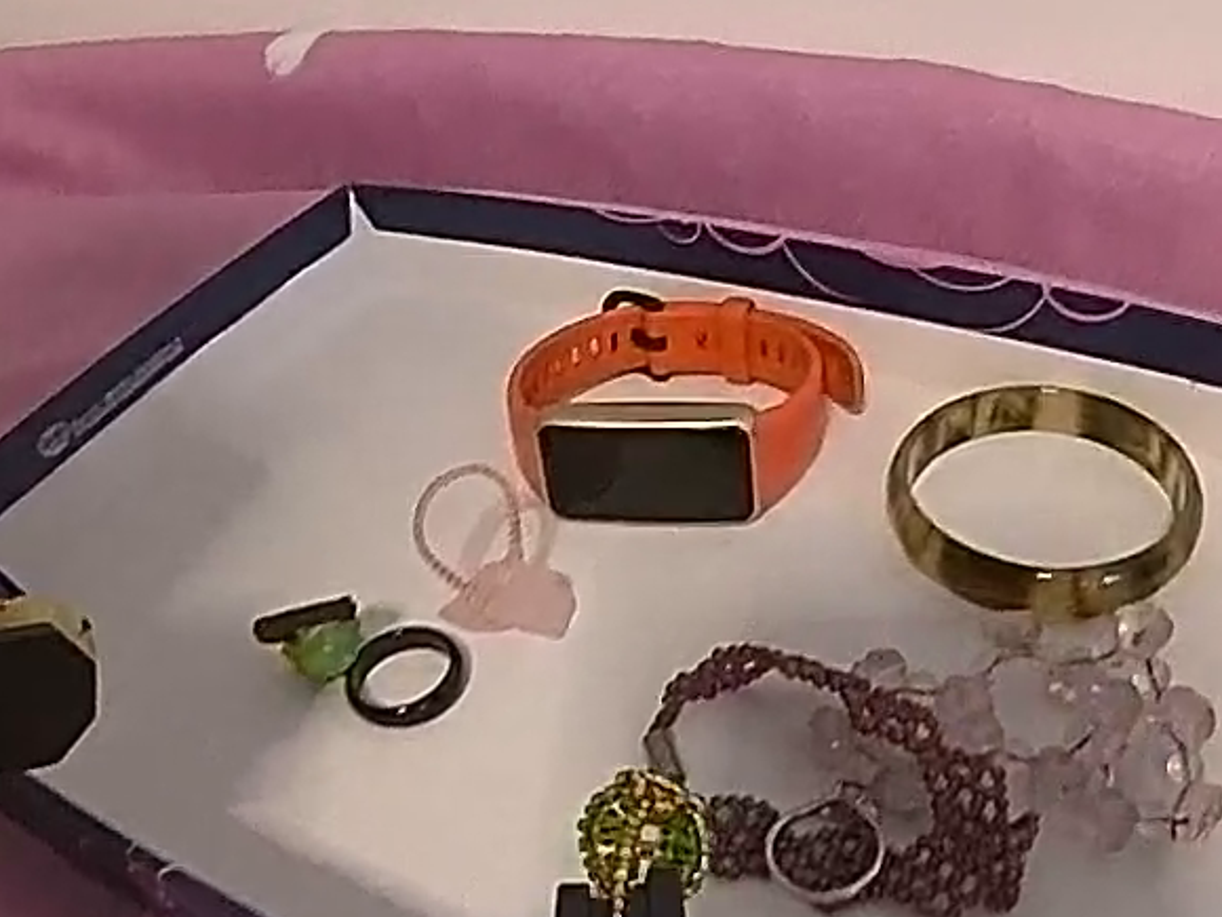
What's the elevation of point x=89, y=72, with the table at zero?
Point x=89, y=72 is 2.7 centimeters above the table.
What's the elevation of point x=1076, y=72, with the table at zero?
Relative to the table, the height of point x=1076, y=72 is 4.1 centimeters.
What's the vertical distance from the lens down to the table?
The camera is 16.6 centimeters above the table.
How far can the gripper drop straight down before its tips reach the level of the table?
To bring its tips level with the table, the hand must descend 5.1 centimeters.
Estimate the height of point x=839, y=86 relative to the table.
Measured up from the table, point x=839, y=86 is at 3.4 centimeters.
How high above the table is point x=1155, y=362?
Point x=1155, y=362 is 1.8 centimeters above the table.
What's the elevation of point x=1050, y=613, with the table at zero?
Measured up from the table, point x=1050, y=613 is at 0.0 centimeters.
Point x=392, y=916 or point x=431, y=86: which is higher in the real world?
Of point x=392, y=916 and point x=431, y=86, point x=431, y=86 is higher.
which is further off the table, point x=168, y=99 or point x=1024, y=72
The one that's higher is point x=1024, y=72.
